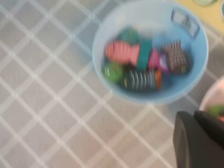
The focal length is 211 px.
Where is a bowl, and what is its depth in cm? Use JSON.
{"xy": [105, 39], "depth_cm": 24.8}
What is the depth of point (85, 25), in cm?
28.6
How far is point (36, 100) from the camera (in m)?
0.288
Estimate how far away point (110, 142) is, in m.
0.263
